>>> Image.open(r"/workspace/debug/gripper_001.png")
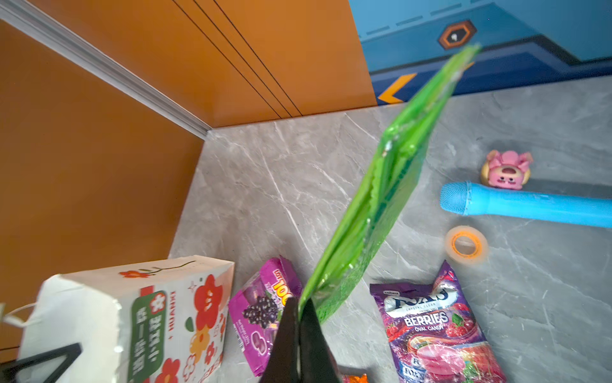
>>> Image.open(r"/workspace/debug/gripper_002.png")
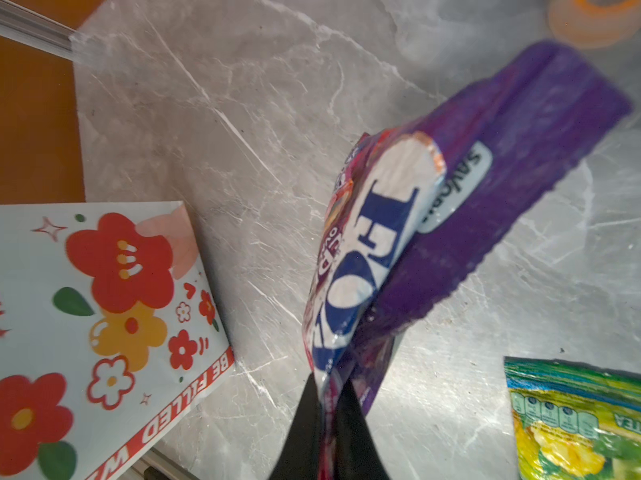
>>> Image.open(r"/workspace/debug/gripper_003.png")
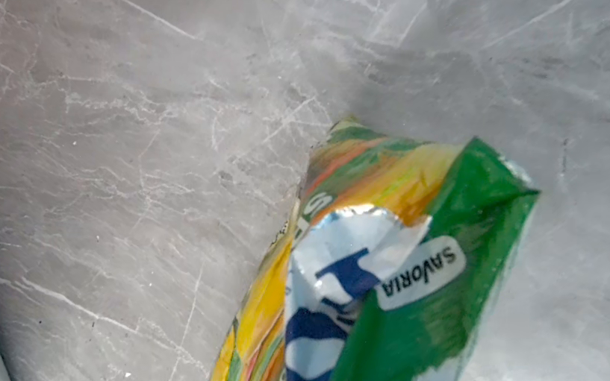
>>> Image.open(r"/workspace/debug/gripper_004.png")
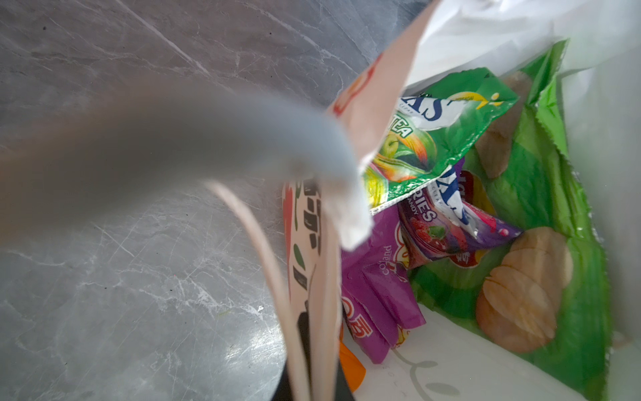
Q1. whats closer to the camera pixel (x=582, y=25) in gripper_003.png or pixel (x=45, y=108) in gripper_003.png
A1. Pixel (x=582, y=25) in gripper_003.png

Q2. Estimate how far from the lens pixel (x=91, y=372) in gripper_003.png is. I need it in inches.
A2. 10.6 inches

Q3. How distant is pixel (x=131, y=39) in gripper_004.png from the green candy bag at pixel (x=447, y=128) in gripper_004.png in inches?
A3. 14.3 inches

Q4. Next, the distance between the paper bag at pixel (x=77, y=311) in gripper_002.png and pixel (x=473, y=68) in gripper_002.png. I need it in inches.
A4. 12.8 inches

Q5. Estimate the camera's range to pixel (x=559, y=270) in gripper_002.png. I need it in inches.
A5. 6.6 inches

